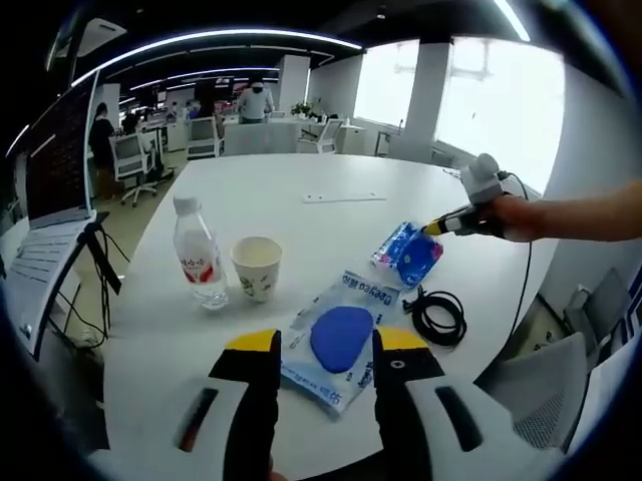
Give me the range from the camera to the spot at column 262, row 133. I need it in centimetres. 107 cm
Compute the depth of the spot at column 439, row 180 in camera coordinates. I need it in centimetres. 109 cm
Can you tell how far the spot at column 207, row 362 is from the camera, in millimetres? 203 mm
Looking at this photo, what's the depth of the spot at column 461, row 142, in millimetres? 2159 mm
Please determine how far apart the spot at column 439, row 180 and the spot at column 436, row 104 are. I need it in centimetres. 211 cm
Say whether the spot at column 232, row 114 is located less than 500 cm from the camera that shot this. Yes
